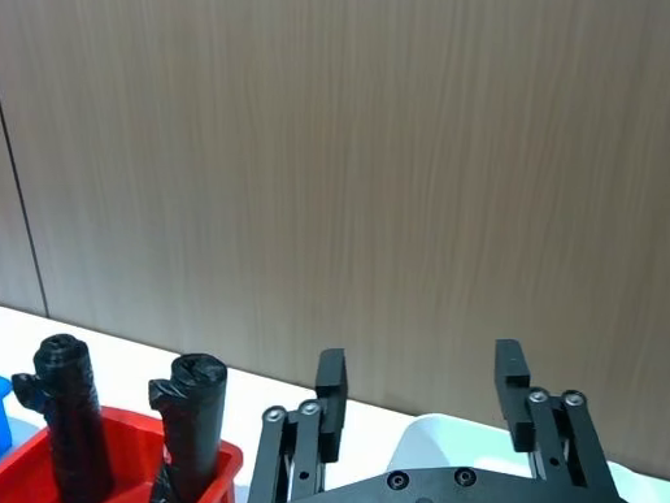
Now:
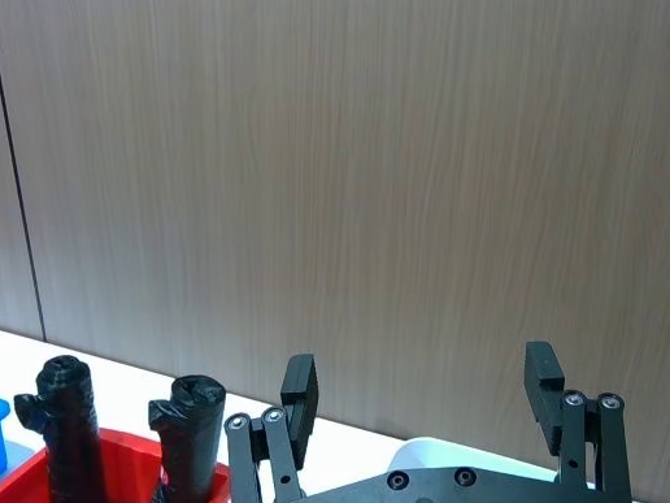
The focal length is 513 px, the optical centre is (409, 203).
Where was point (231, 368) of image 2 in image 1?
[235, 345]
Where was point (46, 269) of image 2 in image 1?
[45, 247]
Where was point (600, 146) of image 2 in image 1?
[617, 110]
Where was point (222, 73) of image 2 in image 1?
[217, 39]
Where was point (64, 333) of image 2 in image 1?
[66, 309]
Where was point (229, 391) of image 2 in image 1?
[232, 367]
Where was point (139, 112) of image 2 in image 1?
[132, 82]
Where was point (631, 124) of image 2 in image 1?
[651, 85]
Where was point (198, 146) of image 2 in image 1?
[194, 117]
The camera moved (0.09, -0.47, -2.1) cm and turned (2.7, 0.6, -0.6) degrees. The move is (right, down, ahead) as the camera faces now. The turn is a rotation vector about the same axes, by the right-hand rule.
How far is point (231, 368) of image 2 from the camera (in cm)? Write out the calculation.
Match in image 1: (235, 345)
Lens distortion: small
With the camera's turn undone = (235, 345) rotated by (-2.7, -0.6, 0.6) degrees = (225, 370)
Disparity in x = 225 - 231 = -6 px, too small to triangulate
Estimated depth ≈ 62.3 cm
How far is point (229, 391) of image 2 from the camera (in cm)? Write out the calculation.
Match in image 1: (232, 367)
Lens distortion: small
With the camera's turn undone = (232, 367) rotated by (-2.7, -0.6, 0.6) degrees = (221, 393)
Disparity in x = 221 - 229 = -8 px, too small to triangulate
Estimated depth ≈ 63.6 cm
